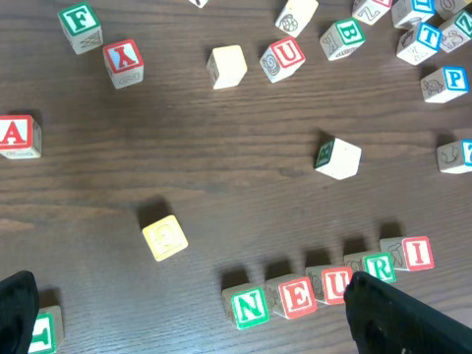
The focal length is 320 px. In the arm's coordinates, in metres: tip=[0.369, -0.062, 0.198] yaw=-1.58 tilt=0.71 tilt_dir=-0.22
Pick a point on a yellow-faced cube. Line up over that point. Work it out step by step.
Yellow-faced cube: pixel (165, 239)
Going straight down, the gripper lands at: (147, 266)
Gap right in the image ≈ 0.013 m
Gap up in the image ≈ 0.023 m
Image right, in the arm's axes = (cos(yaw), sin(yaw)) = (cos(-1.58), sin(-1.58)) = (-0.009, -1.000)
Image up, in the arm's axes = (-sin(yaw), cos(yaw)) = (1.000, -0.009)
Move = gap right * image right + gap up * image up = 0.013 * (-0.009, -1.000) + 0.023 * (1.000, -0.009) = (0.023, -0.013) m
New position = tip + move = (0.369, -0.062) + (0.023, -0.013) = (0.392, -0.075) m
Length of the move = sqrt(0.023^2 + (-0.013)^2) = 0.026 m
Lined up already (within 0.02 m)? 0.026 >= 0.02, so no
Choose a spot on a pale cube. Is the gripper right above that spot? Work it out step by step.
Pale cube: pixel (463, 158)
Going straight down, the gripper lands at: (147, 266)
Gap right in the image ≈ 0.330 m
Gap up in the image ≈ 0.112 m
Image right, in the arm's axes = (cos(yaw), sin(yaw)) = (cos(-1.58), sin(-1.58)) = (-0.009, -1.000)
Image up, in the arm's axes = (-sin(yaw), cos(yaw)) = (1.000, -0.009)
Move = gap right * image right + gap up * image up = 0.330 * (-0.009, -1.000) + 0.112 * (1.000, -0.009) = (0.109, -0.331) m
New position = tip + move = (0.369, -0.062) + (0.109, -0.331) = (0.478, -0.393) m
Length of the move = sqrt(0.109^2 + (-0.331)^2) = 0.348 m
Lined up (within 0.02 m)? 0.348 >= 0.02, so no
